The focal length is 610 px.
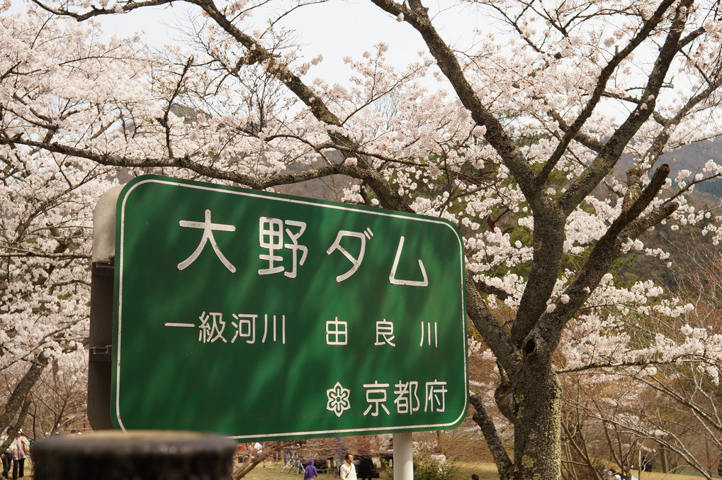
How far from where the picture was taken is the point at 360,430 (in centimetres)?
237

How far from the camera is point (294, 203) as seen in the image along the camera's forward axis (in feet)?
7.77

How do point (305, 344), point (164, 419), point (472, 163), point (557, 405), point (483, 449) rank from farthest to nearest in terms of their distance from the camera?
1. point (483, 449)
2. point (472, 163)
3. point (557, 405)
4. point (305, 344)
5. point (164, 419)

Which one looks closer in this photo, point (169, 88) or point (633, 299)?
point (169, 88)

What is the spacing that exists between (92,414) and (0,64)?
7.76 m

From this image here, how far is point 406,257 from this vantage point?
2646 millimetres

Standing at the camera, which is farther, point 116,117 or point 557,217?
point 116,117

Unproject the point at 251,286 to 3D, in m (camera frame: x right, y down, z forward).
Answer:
(-0.39, 0.16, 2.17)

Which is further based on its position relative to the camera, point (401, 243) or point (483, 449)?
point (483, 449)

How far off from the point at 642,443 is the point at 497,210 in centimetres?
864

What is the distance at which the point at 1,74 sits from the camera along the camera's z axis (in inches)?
318

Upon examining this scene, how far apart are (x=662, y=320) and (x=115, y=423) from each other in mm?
12528

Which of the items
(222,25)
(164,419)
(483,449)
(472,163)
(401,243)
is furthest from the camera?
(483,449)

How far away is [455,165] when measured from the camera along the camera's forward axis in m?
8.44

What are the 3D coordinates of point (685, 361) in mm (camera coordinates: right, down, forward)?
(3547, 1324, 6688)

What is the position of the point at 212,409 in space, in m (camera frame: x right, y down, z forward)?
(-0.49, 0.55, 2.00)

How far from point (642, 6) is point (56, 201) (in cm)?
906

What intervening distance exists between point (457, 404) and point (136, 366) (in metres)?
1.42

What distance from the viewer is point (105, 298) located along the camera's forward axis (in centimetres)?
206

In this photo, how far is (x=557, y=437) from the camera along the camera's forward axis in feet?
16.8

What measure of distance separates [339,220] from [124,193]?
0.85 metres

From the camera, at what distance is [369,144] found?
8117 millimetres

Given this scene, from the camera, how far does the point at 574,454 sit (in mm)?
12938
